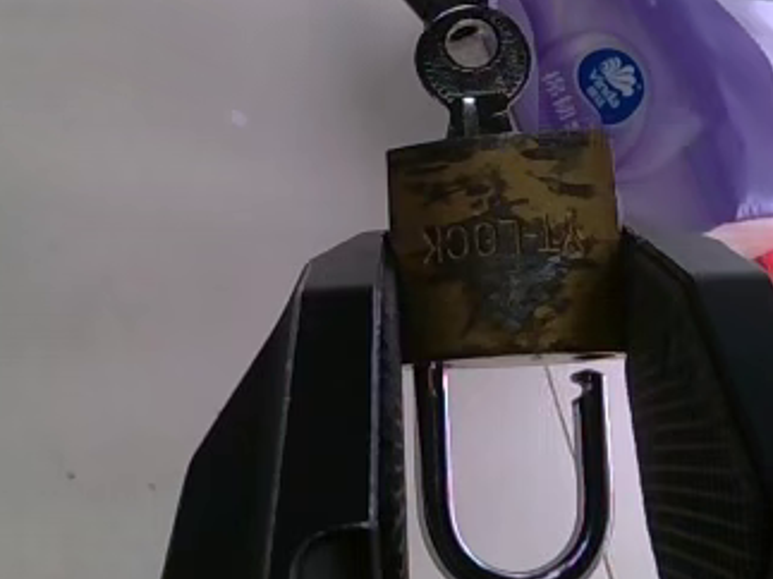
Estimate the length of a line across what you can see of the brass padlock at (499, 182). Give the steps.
Physical size ≈ 2.3 cm
Opposite edges: (388, 188), (610, 177)
Apparent size = sqrt((610 - 388)^2 + (188 - 177)^2) = 222 px
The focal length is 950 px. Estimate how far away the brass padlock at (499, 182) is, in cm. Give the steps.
Distance = focal length * physical size / apparent size = 950 * 2.3 / 222 = 9.8 cm
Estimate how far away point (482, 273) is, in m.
0.092
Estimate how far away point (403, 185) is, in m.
0.099
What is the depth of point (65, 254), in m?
0.208
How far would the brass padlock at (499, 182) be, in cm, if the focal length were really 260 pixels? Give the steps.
Distance = focal length * physical size / apparent size = 260 * 2.3 / 222 = 2.7 cm
